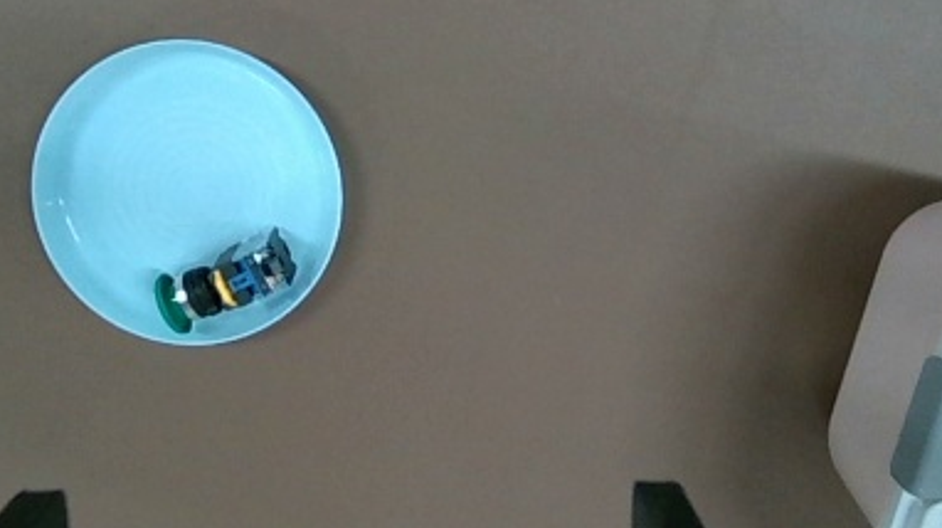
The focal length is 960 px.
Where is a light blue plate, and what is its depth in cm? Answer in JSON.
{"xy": [181, 151], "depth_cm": 57.8}
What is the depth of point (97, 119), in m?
0.575
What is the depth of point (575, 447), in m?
0.604
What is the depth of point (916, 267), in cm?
50.5
